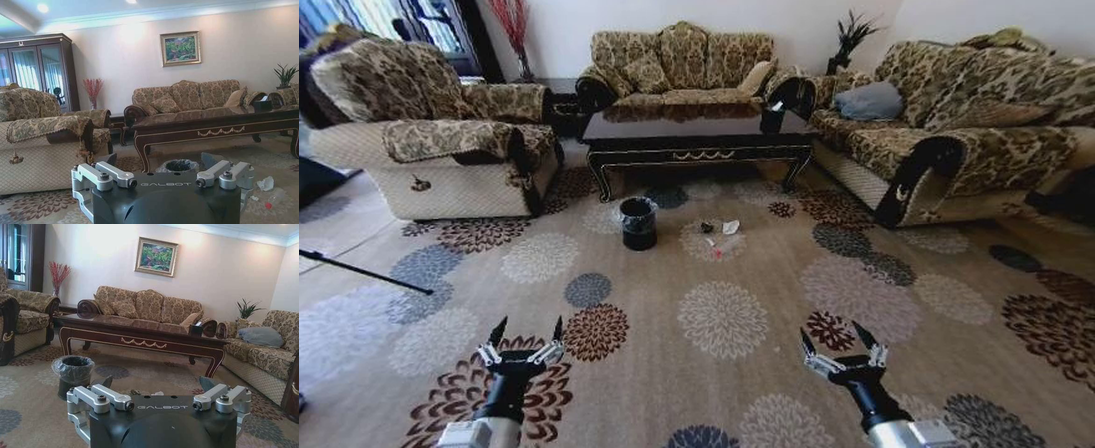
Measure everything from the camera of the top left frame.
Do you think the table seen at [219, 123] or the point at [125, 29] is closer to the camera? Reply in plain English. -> The table seen at [219, 123] is closer to the camera.
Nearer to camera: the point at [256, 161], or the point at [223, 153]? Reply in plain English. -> The closer one is the point at [256, 161].
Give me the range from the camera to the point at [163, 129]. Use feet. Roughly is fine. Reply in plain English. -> 6 ft or so.
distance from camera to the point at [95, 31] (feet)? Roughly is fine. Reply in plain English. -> Estimated at 12 ft.
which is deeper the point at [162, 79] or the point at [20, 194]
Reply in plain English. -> I think the point at [162, 79].
